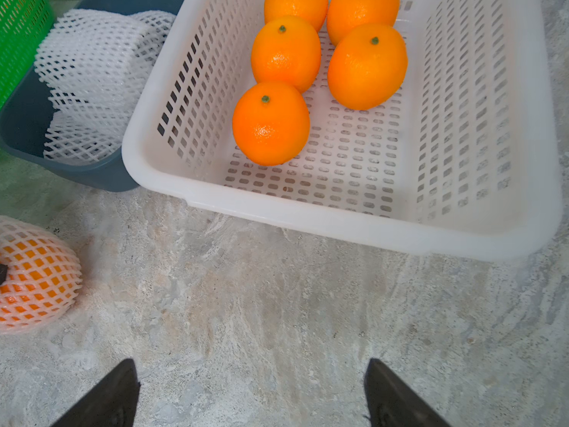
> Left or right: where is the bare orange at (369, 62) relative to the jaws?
Right
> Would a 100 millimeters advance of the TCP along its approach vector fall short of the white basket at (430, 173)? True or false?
True
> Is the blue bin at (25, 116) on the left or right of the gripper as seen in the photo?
Left
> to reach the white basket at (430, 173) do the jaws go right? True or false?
True
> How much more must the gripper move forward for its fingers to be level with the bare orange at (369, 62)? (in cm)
22.0 centimeters
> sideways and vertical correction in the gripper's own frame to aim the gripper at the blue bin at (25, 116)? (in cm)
25.2 centimeters left, then 5.9 centimeters up
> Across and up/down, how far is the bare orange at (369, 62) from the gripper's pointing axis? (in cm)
11.4 centimeters right, then 10.6 centimeters up
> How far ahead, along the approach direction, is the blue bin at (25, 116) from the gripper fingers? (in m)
0.246 meters
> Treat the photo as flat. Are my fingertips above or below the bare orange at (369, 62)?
Below
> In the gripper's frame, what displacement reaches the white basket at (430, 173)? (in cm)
16.1 centimeters right, then 2.2 centimeters up, then 16.1 centimeters forward
